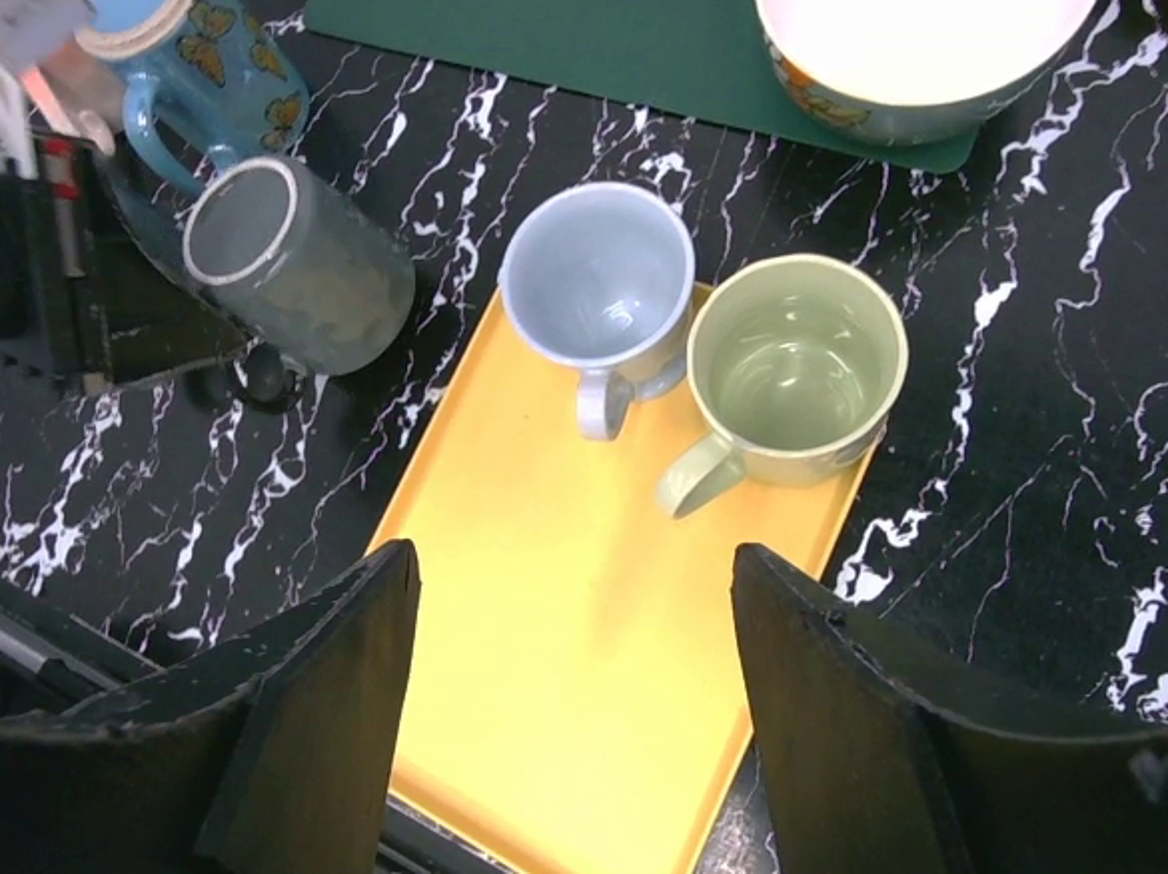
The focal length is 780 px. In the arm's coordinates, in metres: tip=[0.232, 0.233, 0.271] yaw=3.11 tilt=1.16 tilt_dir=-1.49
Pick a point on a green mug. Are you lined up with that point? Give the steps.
Green mug: at (799, 372)
Where the gripper would land if lowered vertically: (709, 632)
Error right in the picture ≈ 0.053 m
Error up in the picture ≈ 0.128 m
Picture right, in the arm's axes = (cos(yaw), sin(yaw)) = (cos(3.11), sin(3.11)) = (-1.000, 0.032)
Picture up, in the arm's axes = (-sin(yaw), cos(yaw)) = (-0.032, -1.000)
Move = error right × picture right + error up × picture up = 0.053 × (-1.000, 0.032) + 0.128 × (-0.032, -1.000) = (-0.057, -0.126) m
New position = tip + move = (0.232, 0.233) + (-0.057, -0.126) = (0.175, 0.107) m
Distance to move = √((-0.057)² + (-0.126)²) = 0.138 m
Lined up (within 0.02 m)? 0.138 ≥ 0.02, so no
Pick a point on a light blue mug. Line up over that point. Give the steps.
Light blue mug: at (595, 294)
Where the gripper would land if lowered vertically: (709, 632)
Error right in the picture ≈ -0.041 m
Error up in the picture ≈ 0.162 m
Picture right, in the arm's axes = (cos(yaw), sin(yaw)) = (cos(3.11), sin(3.11)) = (-1.000, 0.032)
Picture up, in the arm's axes = (-sin(yaw), cos(yaw)) = (-0.032, -1.000)
Move = error right × picture right + error up × picture up = -0.041 × (-1.000, 0.032) + 0.162 × (-0.032, -1.000) = (0.036, -0.163) m
New position = tip + move = (0.232, 0.233) + (0.036, -0.163) = (0.268, 0.070) m
Distance to move = √(0.036² + (-0.163)²) = 0.167 m
Lined up already (within 0.02 m)? 0.167 ≥ 0.02, so no
